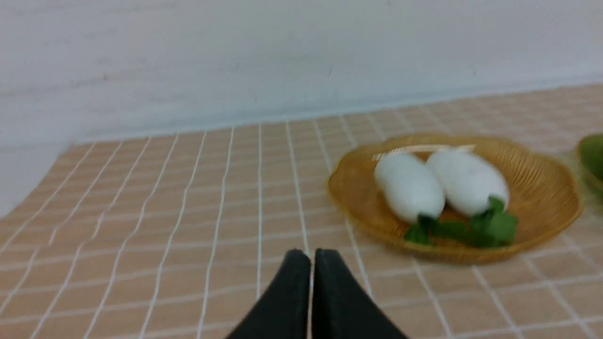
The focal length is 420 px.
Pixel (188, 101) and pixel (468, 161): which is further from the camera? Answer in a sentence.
It would be pixel (188, 101).
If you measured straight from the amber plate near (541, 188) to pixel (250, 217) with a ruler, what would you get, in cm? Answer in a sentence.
It's about 26.6 cm.
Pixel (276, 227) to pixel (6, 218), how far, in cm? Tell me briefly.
Somewhere around 28.4 cm.
